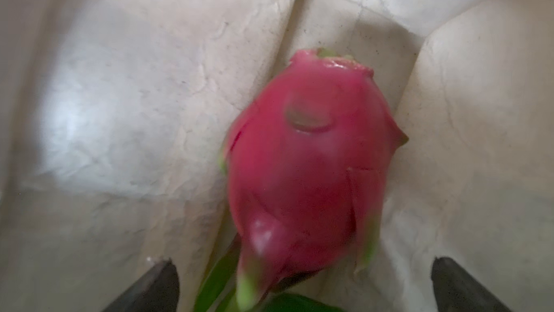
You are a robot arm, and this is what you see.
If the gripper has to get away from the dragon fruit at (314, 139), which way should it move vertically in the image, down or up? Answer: Down.
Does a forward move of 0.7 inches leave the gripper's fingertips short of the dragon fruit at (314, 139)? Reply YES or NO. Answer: YES.
